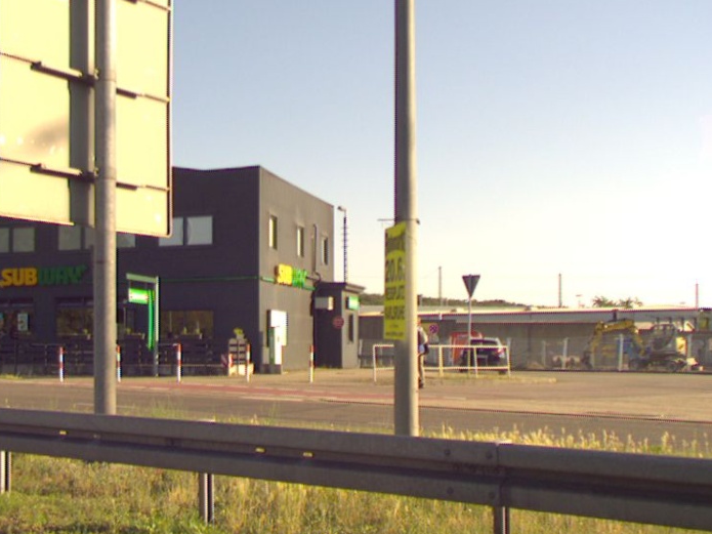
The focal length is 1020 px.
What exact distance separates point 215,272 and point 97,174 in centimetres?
2731

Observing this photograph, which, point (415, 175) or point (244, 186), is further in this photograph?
point (244, 186)

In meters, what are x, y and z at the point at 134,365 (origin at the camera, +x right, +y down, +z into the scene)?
(-8.37, 3.58, 37.74)

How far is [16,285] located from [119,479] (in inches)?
1281

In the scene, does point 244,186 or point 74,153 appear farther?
point 244,186

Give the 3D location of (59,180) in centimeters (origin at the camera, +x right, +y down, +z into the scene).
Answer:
(-291, -83, 979)

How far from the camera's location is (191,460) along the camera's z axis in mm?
5910

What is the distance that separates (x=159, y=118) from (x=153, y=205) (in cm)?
95

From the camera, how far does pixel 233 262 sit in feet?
121

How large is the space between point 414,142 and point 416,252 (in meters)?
0.85

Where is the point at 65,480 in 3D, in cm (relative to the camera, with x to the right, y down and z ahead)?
(-251, 179, 852)

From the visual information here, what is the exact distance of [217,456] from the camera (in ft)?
19.1

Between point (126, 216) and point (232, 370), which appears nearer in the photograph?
point (126, 216)

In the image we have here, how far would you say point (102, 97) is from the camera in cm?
1004

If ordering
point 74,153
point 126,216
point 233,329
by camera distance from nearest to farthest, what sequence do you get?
point 74,153 < point 126,216 < point 233,329

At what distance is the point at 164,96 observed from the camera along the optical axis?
37.3 feet

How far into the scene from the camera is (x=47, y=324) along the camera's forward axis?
3874cm

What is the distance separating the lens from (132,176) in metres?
10.8

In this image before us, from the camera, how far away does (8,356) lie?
124 ft

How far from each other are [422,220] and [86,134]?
376cm

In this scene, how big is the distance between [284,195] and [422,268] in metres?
32.0

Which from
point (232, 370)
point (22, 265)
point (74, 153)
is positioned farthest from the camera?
point (22, 265)

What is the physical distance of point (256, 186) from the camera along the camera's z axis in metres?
37.0
